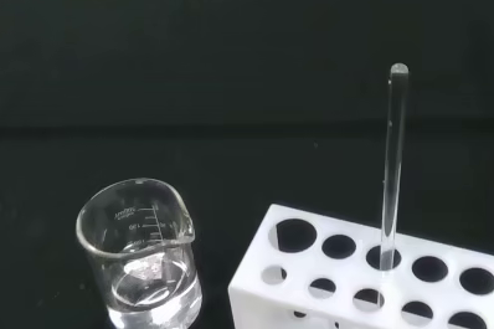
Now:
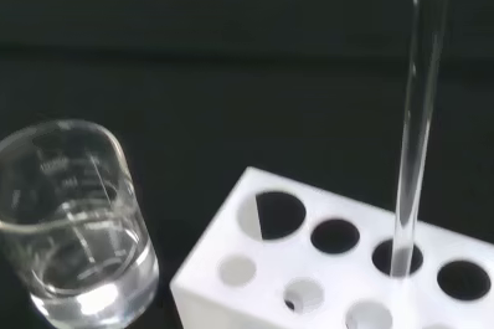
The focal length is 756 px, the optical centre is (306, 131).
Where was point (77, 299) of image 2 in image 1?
[150, 311]
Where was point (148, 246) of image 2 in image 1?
[196, 271]
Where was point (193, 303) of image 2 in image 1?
[244, 300]
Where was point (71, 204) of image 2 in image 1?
[134, 243]
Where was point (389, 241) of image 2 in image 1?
[377, 247]
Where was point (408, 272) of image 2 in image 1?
[392, 266]
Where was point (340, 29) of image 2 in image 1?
[320, 100]
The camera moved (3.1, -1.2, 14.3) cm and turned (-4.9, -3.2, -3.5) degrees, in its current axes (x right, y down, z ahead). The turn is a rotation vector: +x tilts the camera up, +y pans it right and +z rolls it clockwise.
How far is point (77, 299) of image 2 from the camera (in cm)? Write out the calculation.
Match in image 1: (150, 311)
Lens distortion: small
With the camera's turn undone = (150, 311) rotated by (4.9, 3.2, 3.5) degrees = (187, 234)
Shift in x = 187 - 77 = 110 px
Pixels from centre = 187 - 306 = -119 px
Depth = (focal length * move right - pixels from centre * move ahead) / shift = (756 * 3.1 - (-119) * 14.3) / 110 = (2343.6 - (-1701.7)) / 110 = 4045.3 / 110 = 36.8 cm
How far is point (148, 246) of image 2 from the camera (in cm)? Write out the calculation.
Match in image 1: (196, 271)
Lens distortion: small
With the camera's turn undone = (196, 271) rotated by (4.9, 3.2, 3.5) degrees = (234, 199)
Shift in x = 234 - 148 = 86 px
Pixels from centre = 234 - 306 = -72 px
Depth = (focal length * move right - pixels from centre * move ahead) / shift = (756 * 3.1 - (-72) * 14.3) / 86 = (2343.6 - (-1029.6)) / 86 = 3373.2 / 86 = 39.2 cm
